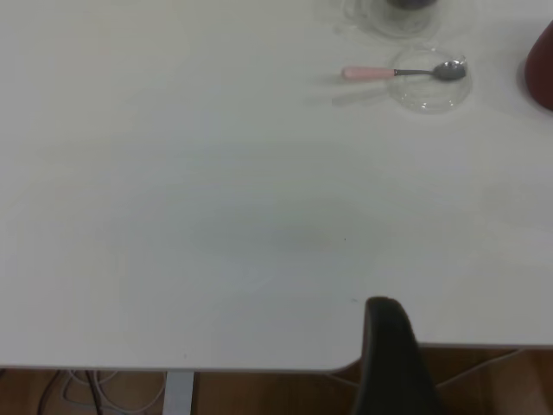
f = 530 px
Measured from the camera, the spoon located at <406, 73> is 0.573 m away.
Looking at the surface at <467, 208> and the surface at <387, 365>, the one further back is the surface at <467, 208>.
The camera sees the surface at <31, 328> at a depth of 0.463 m.
